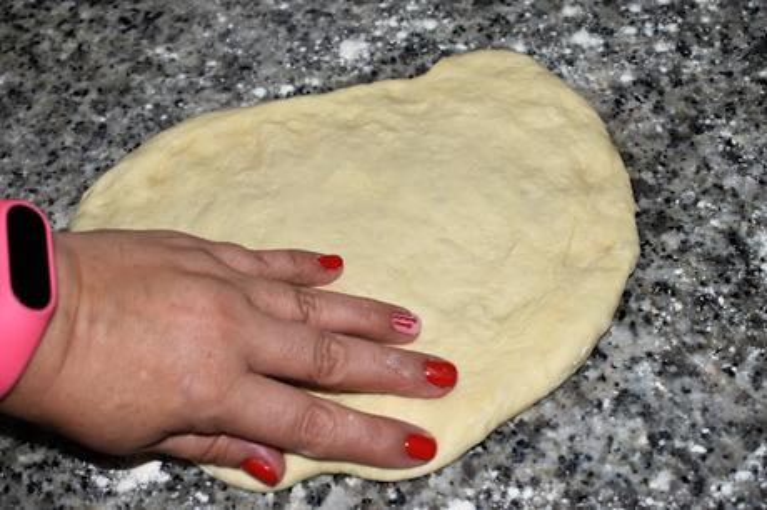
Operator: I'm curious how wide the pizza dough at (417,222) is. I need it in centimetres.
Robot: 22.5 centimetres
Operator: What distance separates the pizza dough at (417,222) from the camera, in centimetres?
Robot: 62.3 centimetres
